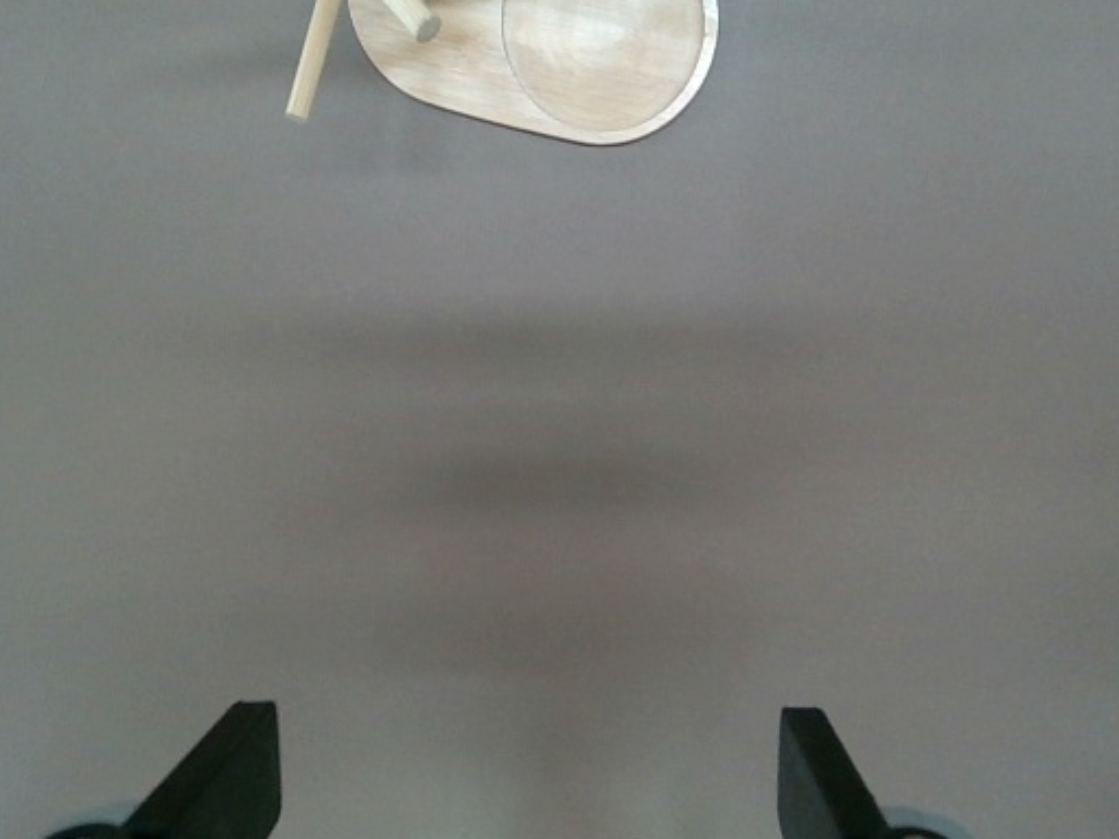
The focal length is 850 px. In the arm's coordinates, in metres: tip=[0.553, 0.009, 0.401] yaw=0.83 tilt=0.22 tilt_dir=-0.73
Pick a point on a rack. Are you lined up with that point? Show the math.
Rack: at (561, 9)
Where the gripper would land: (567, 308)
Gap right in the image: about 0.000 m
Gap up in the image: about 0.176 m
Image right, in the arm's axes = (cos(yaw), sin(yaw)) = (cos(0.83), sin(0.83)) = (0.675, 0.738)
Image up, in the arm's axes = (-sin(yaw), cos(yaw)) = (-0.738, 0.675)
Move = gap right * image right + gap up * image up = 0.000 * (0.675, 0.738) + 0.176 * (-0.738, 0.675) = (-0.130, 0.119) m
Target = tip + move = (0.553, 0.009) + (-0.130, 0.119) = (0.423, 0.128) m
Length of the move = sqrt((-0.130)^2 + 0.119^2) = 0.176 m
Lined up (within 0.02 m)? 0.176 >= 0.02, so no
